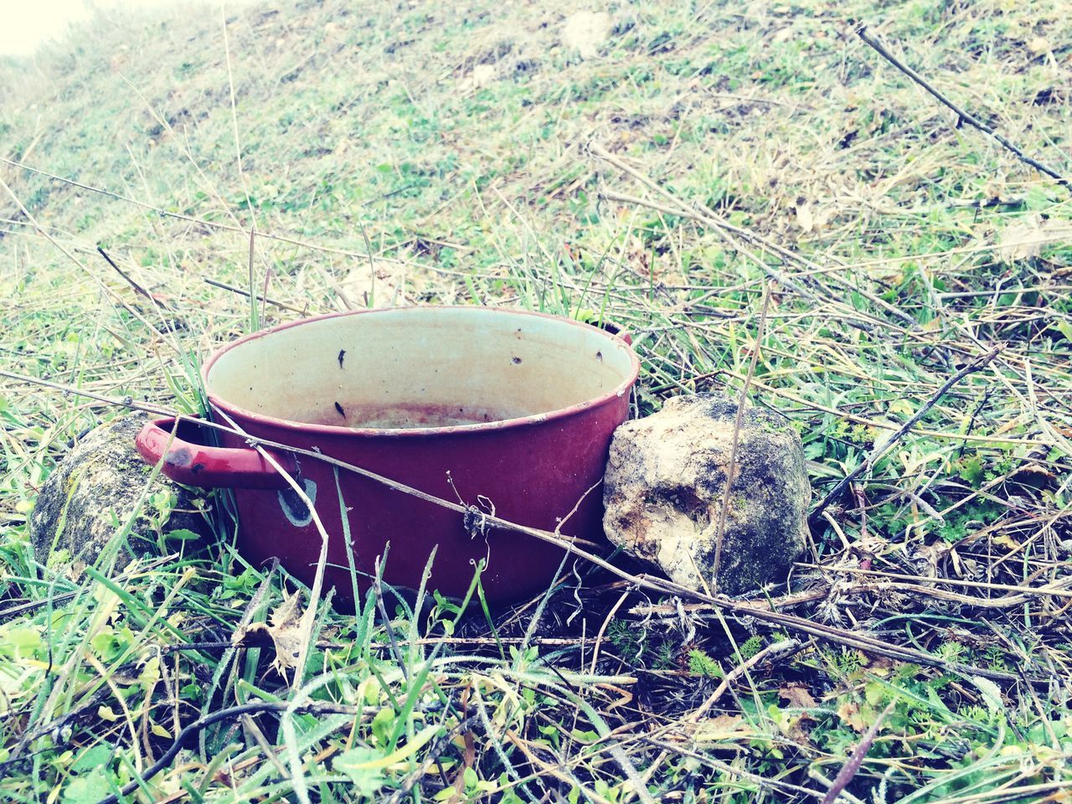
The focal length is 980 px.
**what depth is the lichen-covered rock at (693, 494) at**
550 mm.

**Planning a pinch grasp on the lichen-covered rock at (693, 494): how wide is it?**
118 mm.

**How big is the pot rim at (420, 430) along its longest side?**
228 mm.

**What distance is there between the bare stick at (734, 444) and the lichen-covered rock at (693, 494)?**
66 mm.

